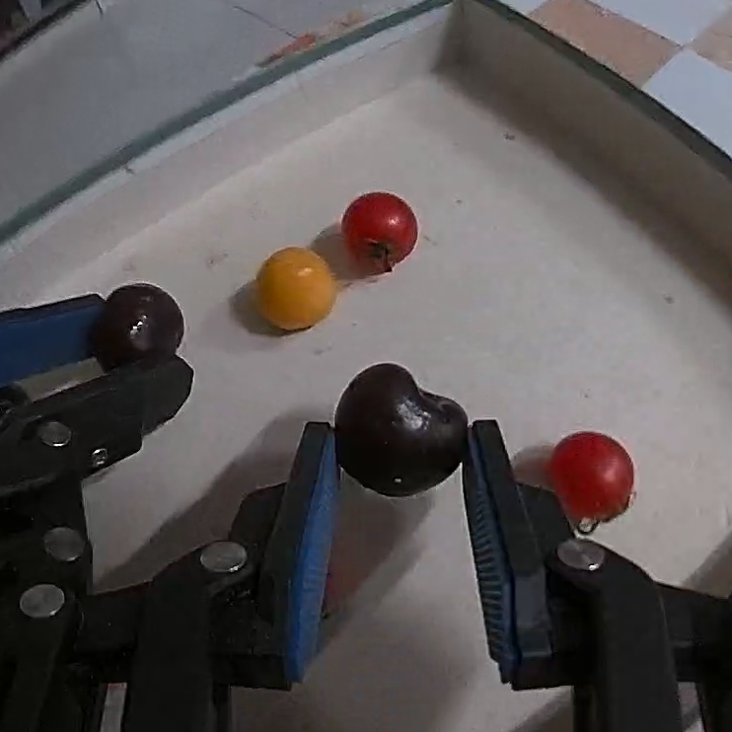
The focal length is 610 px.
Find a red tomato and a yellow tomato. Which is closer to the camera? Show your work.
Red tomato: pixel (590, 469), depth ≈ 12.6 cm
Yellow tomato: pixel (294, 286), depth ≈ 15.9 cm
Comparison: 12.6 < 15.9
Closer to the camera: red tomato
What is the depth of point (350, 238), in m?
0.171
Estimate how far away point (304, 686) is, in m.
0.118
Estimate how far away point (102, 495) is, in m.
0.146
